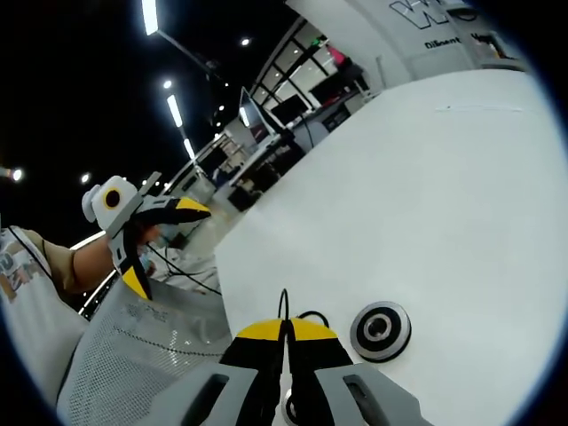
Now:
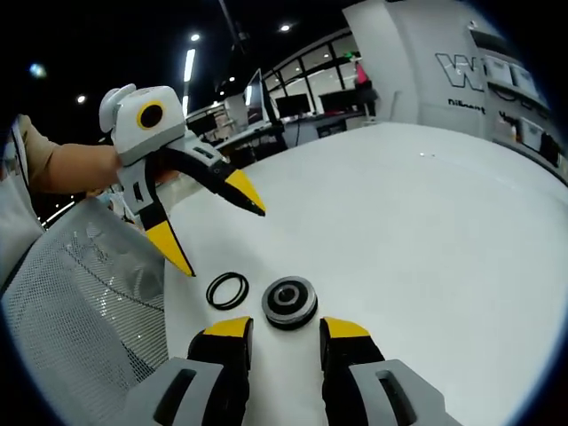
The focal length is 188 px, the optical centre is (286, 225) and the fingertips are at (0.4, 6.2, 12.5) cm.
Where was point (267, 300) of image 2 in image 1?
[356, 338]
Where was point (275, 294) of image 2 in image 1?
[364, 328]
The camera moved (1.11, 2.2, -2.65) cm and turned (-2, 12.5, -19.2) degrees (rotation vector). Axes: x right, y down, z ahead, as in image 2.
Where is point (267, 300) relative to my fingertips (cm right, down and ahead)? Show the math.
Match in image 1: (356, 338)
Lens distortion: too large to triangulate
Estimated depth ≈ 13.7 cm
Right of the camera ≈ -1.4 cm
Down from the camera ≈ 5.8 cm
From the fingertips = (right, down, depth) - fingertips = (-1.4, 5.8, 13.7) - (0.4, 6.2, 12.5) = (-1.8, -0.4, 1.2) cm
Between the fingers? maybe
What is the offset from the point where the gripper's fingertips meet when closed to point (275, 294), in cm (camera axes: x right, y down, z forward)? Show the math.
Match in image 1: (364, 328)
Lens distortion: too large to triangulate
Estimated depth ≈ 13.8 cm
Right of the camera ≈ -0.8 cm
Down from the camera ≈ 5.3 cm
From the fingertips = (right, down, depth) - fingertips = (-0.8, 5.3, 13.8) - (0.4, 6.2, 12.5) = (-1.2, -0.9, 1.3) cm
Between the fingers? maybe
